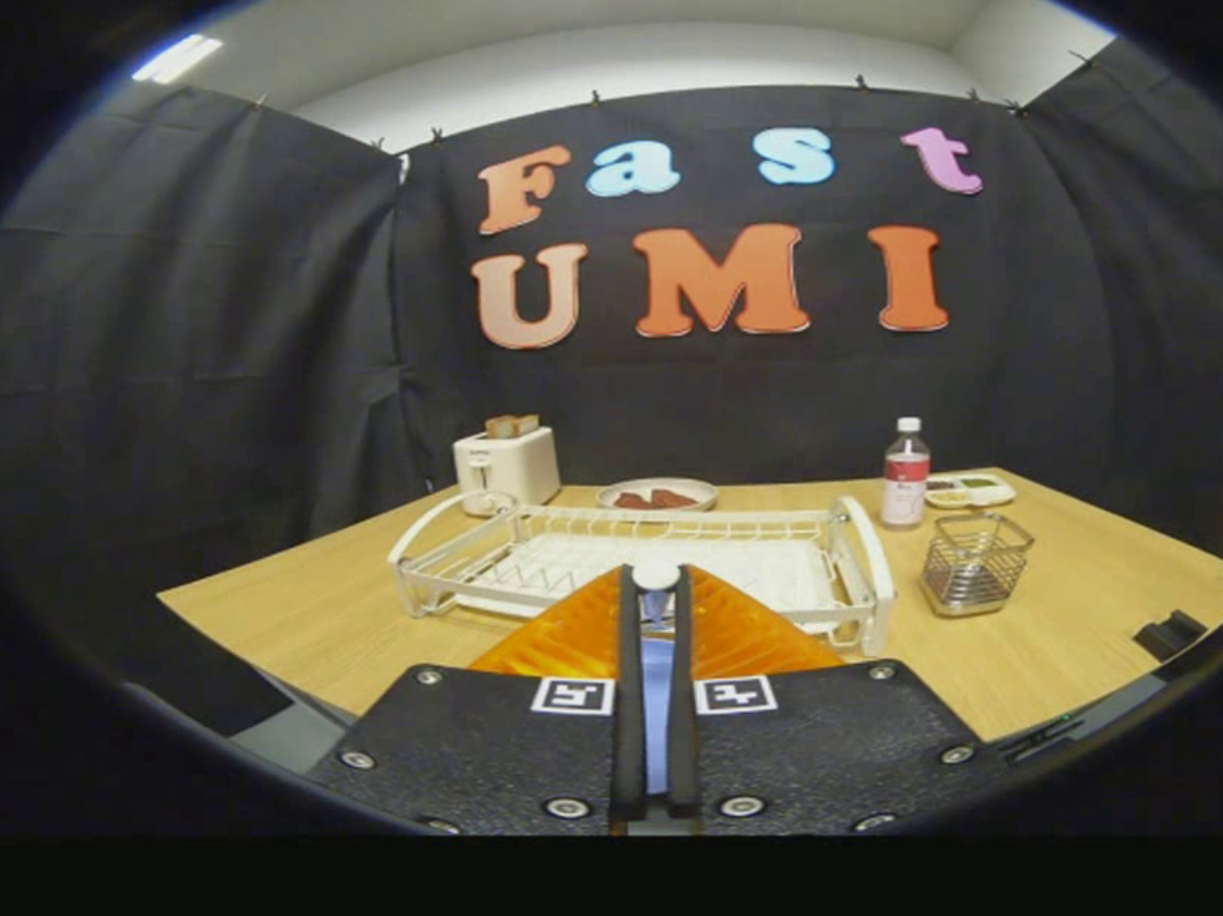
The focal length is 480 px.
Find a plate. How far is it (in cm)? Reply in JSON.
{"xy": [683, 486], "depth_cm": 84.9}
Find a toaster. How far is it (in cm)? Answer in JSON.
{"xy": [506, 475], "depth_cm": 70.9}
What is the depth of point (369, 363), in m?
1.019
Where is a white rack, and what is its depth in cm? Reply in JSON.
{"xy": [801, 556], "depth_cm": 51.0}
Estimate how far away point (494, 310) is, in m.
1.023
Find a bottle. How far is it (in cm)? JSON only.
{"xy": [906, 460], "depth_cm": 53.3}
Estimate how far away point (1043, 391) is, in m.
0.750
